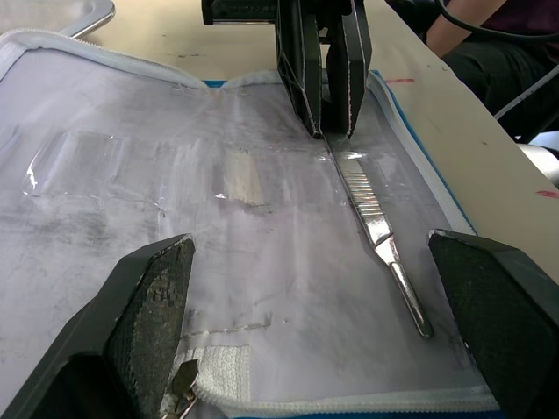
### Need the farther of the spot at pixel 289,155 and the flat silver handle near 371,222 from the camera. Reply in plain English.
It would be the spot at pixel 289,155.

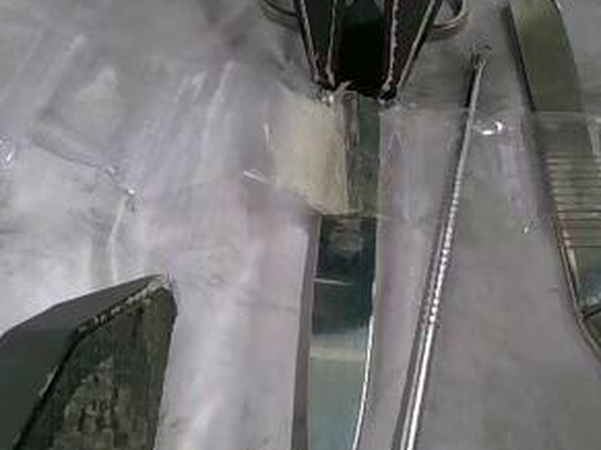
### Need the farther of the spot at pixel 96,387 and the flat steel handle near 595,236 from the camera. Reply in plain English.
It would be the flat steel handle near 595,236.

